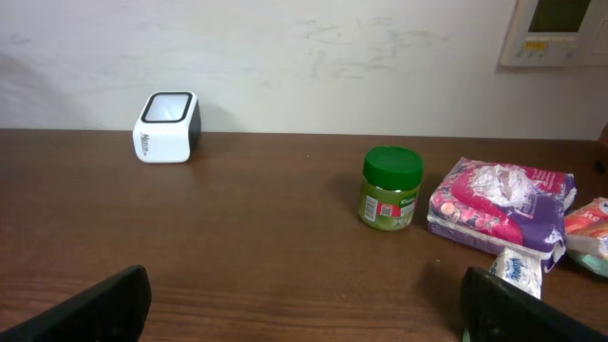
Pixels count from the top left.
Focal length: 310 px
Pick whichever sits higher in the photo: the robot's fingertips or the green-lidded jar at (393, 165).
the green-lidded jar at (393, 165)
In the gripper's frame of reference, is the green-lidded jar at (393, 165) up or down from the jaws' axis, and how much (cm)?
6.4 down
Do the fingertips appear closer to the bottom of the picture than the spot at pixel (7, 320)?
no
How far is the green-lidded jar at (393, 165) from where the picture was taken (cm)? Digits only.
33.5
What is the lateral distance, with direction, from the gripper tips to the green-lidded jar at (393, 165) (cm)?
9.9 right
